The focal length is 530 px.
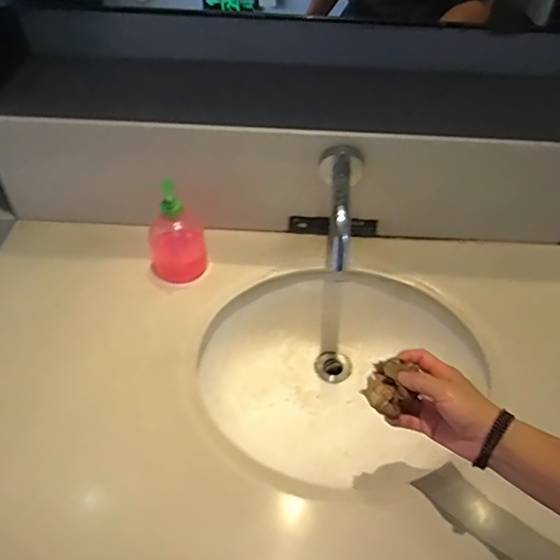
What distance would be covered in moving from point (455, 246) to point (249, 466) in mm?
481

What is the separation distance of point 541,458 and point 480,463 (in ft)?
0.19

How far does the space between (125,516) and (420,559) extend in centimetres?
32.3

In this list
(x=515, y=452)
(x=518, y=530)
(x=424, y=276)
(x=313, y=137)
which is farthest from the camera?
(x=424, y=276)

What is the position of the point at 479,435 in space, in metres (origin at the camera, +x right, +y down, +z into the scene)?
(0.184, 0.143, 0.494)

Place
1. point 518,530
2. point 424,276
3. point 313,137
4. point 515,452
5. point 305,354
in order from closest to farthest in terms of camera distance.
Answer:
1. point 515,452
2. point 518,530
3. point 313,137
4. point 424,276
5. point 305,354

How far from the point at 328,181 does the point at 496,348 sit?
0.37m

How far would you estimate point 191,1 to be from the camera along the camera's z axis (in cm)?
257.0

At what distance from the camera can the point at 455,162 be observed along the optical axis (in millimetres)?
767

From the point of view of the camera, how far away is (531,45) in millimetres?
677

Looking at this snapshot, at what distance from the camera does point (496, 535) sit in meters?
0.59

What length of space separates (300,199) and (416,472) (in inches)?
16.95

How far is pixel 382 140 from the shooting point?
0.74 meters

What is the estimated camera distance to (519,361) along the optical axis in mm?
820

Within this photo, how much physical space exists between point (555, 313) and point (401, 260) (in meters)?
0.24

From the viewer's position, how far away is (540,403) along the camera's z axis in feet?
2.73

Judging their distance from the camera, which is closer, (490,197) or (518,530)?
(518,530)

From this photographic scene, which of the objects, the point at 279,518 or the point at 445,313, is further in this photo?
the point at 445,313

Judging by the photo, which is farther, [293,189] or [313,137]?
[293,189]

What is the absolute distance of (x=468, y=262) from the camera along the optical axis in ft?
2.88

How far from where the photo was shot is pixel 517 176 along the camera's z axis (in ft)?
2.56

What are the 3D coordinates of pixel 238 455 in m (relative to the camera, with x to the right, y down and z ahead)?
(-0.048, 0.208, 0.656)

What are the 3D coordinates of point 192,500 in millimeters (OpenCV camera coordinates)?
(-98, 247, 625)
